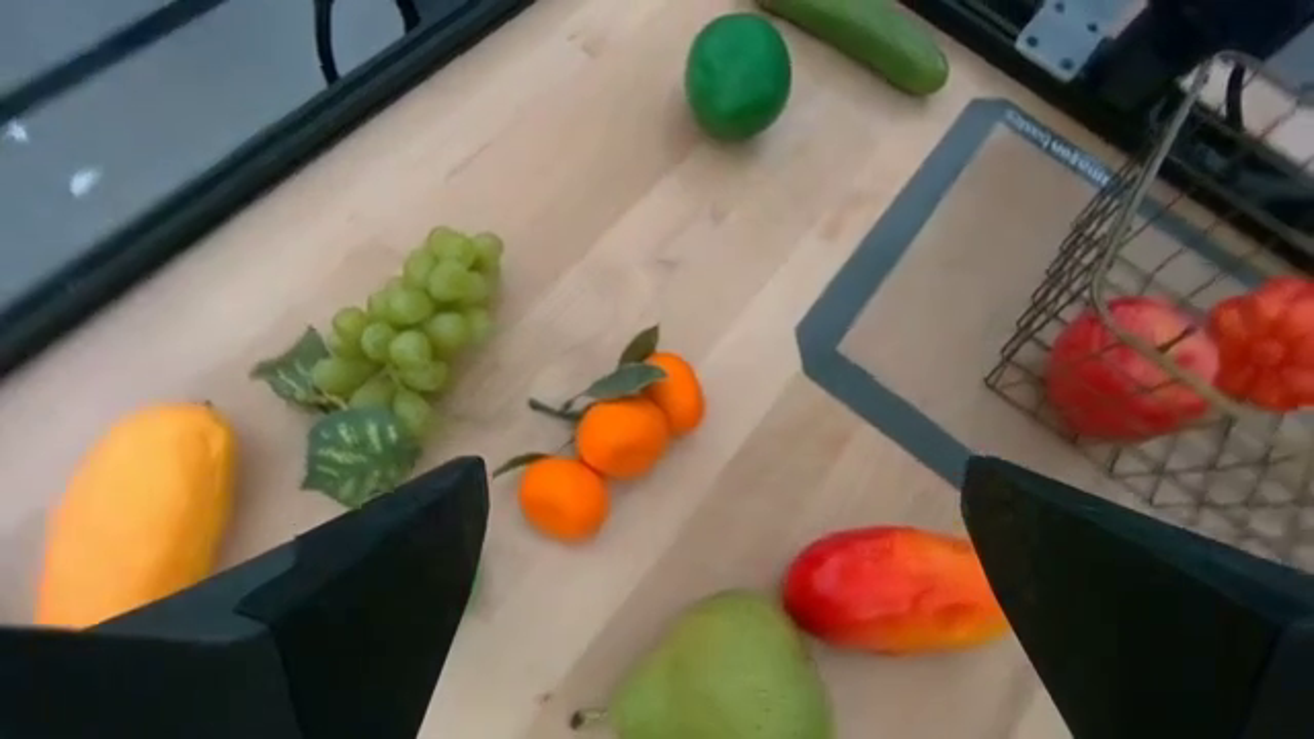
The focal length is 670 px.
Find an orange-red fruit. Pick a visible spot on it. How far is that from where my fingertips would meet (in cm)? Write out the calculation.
Where the fingertips would meet: pixel (724, 492), depth ≈ 11.0 cm
Orange-red fruit: pixel (887, 588), depth ≈ 29.3 cm
Forward = object depth - fingertip depth = 29.3 - 11.0 = 18.3 cm
Right of the fingertips ≈ 9.0 cm
Down from the fingertips ≈ 7.5 cm
Straight-line distance = sqrt(forward^2 + right^2 + down^2) = sqrt(18.3^2 + 9.0^2 + 7.5^2) = 21.7 cm
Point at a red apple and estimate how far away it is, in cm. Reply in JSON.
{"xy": [1119, 401], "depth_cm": 35.1}
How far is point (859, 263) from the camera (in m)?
0.423
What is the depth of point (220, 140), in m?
1.326
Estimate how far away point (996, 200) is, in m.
0.460
